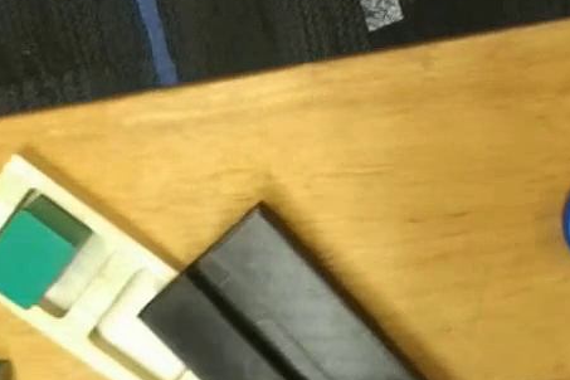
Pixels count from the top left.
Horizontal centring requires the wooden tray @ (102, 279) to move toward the right.
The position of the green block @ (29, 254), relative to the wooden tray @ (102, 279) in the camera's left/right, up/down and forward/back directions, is 0.019 m to the left, 0.009 m up and 0.029 m back.
